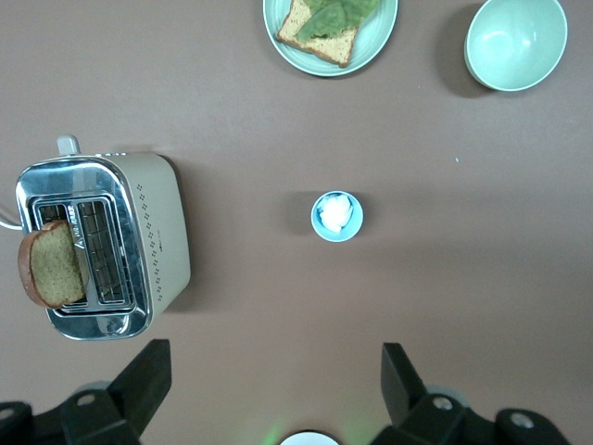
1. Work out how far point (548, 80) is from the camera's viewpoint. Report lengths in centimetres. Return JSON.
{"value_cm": 55.6}
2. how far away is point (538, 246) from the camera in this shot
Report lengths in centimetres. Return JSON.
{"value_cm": 61.0}
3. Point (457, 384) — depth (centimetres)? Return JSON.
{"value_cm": 67.0}
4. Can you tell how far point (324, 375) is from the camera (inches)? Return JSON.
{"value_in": 26.8}
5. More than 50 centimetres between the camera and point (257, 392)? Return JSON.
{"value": true}
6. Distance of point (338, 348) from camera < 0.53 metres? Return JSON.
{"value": false}
